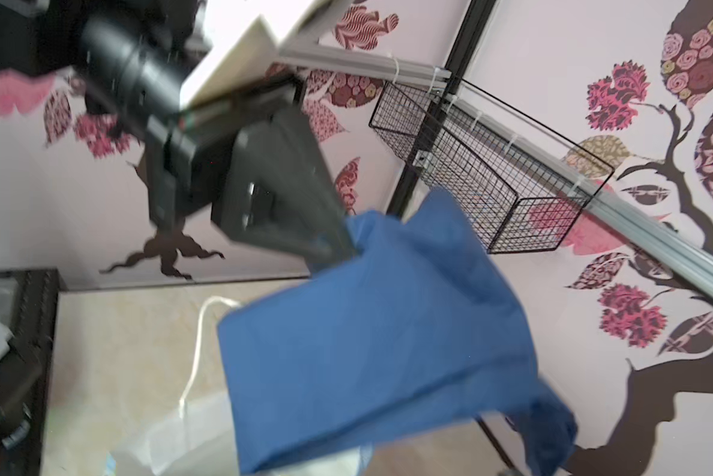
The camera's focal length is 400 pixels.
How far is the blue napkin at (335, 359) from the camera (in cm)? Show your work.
Real size ≈ 11.9 cm
Opposite edges: (226, 377), (528, 329)
Size in the image = sqrt((528 - 226)^2 + (377 - 329)^2) = 306 px
Depth = focal length * real size / size in the image = 400 * 11.9 / 306 = 15.6 cm
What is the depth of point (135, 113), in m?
0.222
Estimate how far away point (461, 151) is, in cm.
80.7
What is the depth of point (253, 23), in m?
0.152
